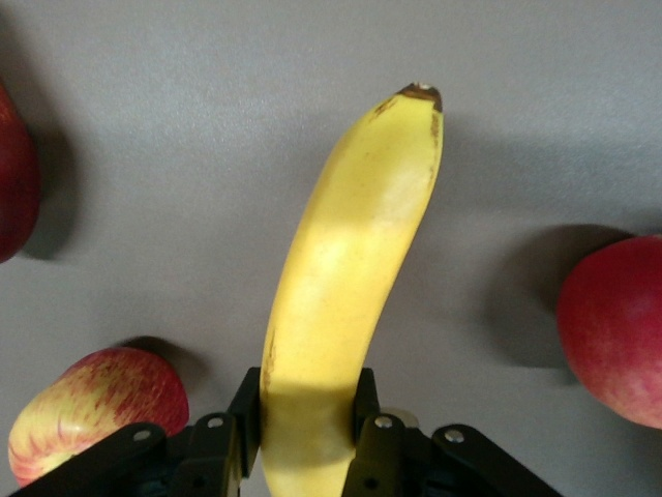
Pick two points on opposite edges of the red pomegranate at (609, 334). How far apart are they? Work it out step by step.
True size ≈ 6.5 cm
Opposite edges: (609, 245), (609, 406)
Apparent size = 406 − 245 = 161 px
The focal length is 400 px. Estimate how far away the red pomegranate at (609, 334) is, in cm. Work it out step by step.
Distance = focal length × true size / apparent size = 400 × 6.5 / 161 = 16.1 cm
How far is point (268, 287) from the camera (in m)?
0.211
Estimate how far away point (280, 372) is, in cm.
13.3
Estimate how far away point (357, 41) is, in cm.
17.7
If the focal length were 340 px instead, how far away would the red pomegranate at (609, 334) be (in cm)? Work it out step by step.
Distance = focal length × true size / apparent size = 340 × 6.5 / 161 = 13.7 cm
